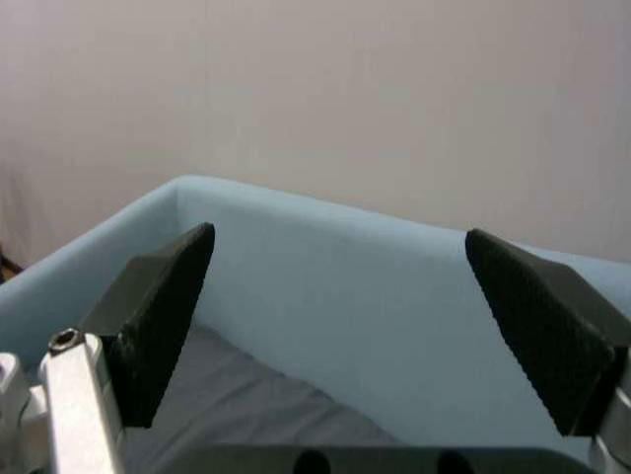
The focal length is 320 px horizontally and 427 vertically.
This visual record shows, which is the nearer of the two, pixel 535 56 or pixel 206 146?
pixel 535 56

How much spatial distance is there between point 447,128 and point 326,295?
1.423 feet

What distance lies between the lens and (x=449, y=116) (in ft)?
2.55

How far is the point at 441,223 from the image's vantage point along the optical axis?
2.691 feet

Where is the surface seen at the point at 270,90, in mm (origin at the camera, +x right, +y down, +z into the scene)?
(-132, -349, 1003)

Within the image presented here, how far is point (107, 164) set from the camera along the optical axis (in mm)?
1481

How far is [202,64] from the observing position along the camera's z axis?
111.3 cm

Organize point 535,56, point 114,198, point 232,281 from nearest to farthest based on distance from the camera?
point 535,56 → point 232,281 → point 114,198

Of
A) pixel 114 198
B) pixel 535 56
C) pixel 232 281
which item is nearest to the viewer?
pixel 535 56

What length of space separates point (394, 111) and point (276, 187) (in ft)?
1.36

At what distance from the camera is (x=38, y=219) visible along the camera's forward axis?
173.5 cm

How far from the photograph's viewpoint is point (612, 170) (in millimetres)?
647

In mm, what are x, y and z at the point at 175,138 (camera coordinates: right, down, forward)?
(-536, -292, 1241)

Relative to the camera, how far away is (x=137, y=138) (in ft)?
4.44

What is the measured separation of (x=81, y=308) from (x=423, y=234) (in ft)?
3.24

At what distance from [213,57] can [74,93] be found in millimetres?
894

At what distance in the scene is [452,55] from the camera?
2.470 feet

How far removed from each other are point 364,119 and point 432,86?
18.3 cm

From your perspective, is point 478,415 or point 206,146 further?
point 206,146

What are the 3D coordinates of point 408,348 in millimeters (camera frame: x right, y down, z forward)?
(223, 190, 744)

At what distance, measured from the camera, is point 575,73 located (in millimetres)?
654

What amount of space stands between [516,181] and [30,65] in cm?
216.0

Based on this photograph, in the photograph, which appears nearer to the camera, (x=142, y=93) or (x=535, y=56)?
(x=535, y=56)
